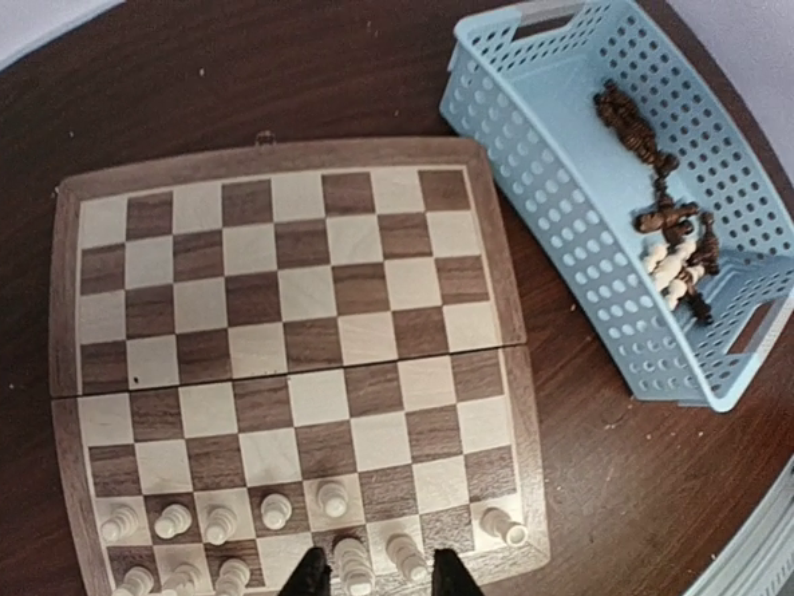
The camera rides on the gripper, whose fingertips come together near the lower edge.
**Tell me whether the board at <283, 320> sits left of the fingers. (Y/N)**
Y

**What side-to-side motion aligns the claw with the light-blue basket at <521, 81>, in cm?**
11.7 centimetres to the right

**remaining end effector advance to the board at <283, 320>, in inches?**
6.4 inches

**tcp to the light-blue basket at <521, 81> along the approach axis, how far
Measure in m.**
0.326 metres

